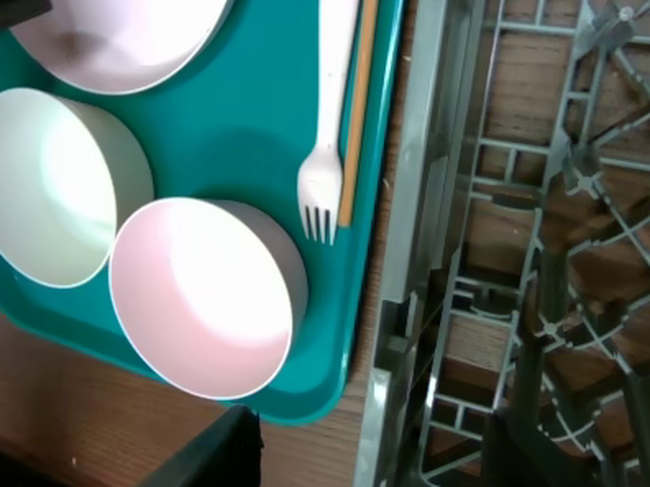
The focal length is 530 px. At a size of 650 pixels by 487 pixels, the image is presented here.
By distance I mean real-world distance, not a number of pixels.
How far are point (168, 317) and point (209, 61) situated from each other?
160 millimetres

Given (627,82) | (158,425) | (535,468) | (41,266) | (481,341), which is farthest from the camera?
(158,425)

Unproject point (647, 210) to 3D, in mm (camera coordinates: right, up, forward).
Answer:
(141, 14, 221)

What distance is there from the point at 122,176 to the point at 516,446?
287 millimetres

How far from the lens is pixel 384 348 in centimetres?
20.7

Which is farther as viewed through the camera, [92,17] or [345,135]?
[92,17]

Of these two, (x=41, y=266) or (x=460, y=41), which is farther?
(x=41, y=266)

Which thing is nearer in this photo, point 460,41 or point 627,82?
point 460,41

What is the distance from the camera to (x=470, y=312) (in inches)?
10.85

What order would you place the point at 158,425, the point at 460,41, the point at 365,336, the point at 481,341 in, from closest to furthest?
the point at 460,41 < the point at 481,341 < the point at 365,336 < the point at 158,425

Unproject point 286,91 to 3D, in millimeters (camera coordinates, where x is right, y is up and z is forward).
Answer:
(-21, 84, 296)

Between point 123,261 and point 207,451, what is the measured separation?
267 millimetres

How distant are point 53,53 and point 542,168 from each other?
0.297 metres

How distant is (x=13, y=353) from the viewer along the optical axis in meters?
0.466

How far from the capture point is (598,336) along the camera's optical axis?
0.818 feet

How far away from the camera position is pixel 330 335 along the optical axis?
1.073 ft

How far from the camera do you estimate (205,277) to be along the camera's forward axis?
1.145ft

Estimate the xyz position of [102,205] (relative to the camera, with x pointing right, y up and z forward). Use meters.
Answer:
(-0.149, 0.025, 0.372)

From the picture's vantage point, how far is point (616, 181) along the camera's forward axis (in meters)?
0.231

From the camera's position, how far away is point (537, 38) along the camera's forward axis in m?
0.233

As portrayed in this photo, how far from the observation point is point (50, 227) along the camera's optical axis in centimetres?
37.8

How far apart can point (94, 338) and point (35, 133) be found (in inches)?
5.86

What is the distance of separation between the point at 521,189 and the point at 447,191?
0.056 meters
